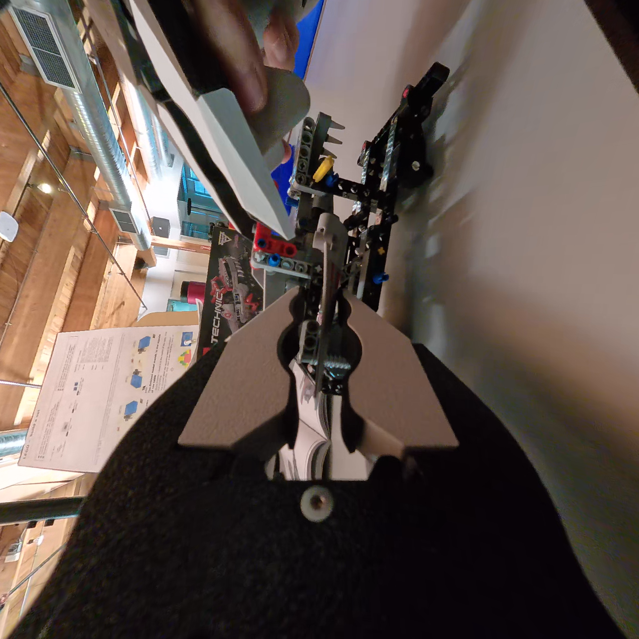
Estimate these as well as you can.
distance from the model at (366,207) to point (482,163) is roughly 2.4 inches
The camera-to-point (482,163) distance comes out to 4.8 inches.
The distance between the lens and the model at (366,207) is 6.3 inches.
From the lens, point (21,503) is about 26.7 inches away.
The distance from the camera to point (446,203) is 5.6 inches.
